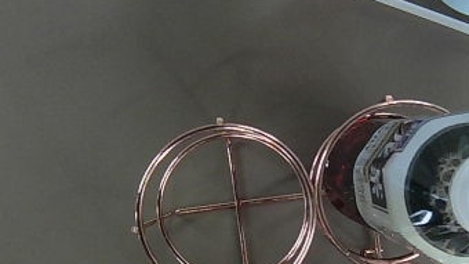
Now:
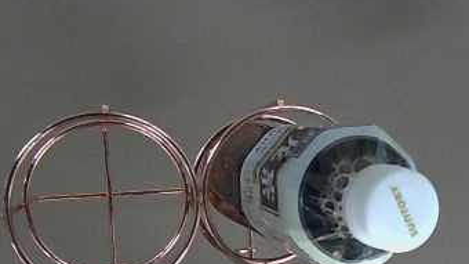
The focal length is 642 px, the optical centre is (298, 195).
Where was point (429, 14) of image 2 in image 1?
hidden
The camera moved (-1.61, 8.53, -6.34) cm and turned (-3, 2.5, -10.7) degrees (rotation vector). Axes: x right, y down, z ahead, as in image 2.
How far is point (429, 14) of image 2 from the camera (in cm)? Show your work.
In image 1: hidden, so can't triangulate
Depth by eye ≈ 49.7 cm
